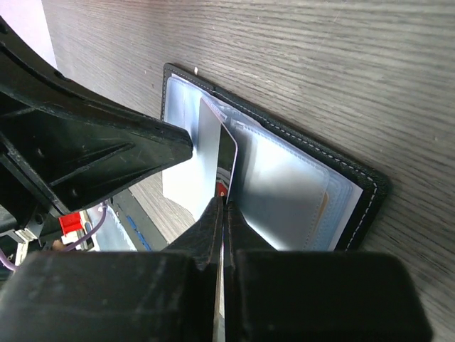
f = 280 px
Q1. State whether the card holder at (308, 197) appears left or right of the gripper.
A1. right

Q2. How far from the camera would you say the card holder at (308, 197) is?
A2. 0.115 meters

